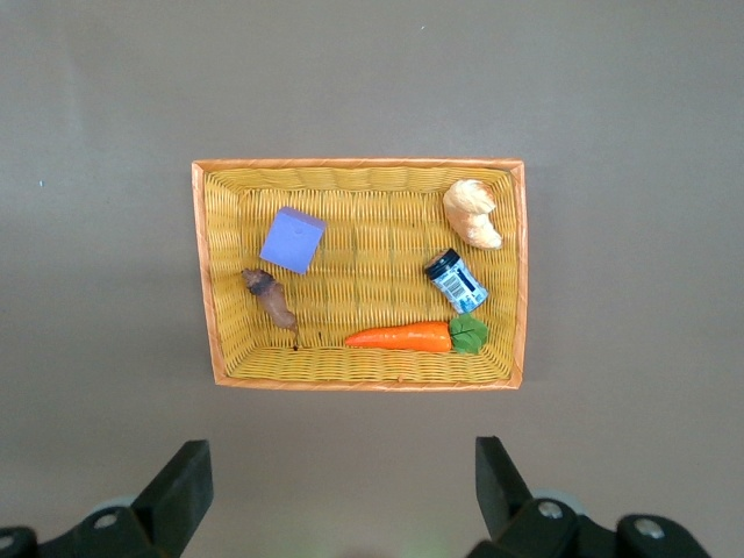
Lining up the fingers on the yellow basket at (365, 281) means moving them 0.3 centimeters to the right and 0.7 centimeters up.
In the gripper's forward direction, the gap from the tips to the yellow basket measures 44.9 centimeters.
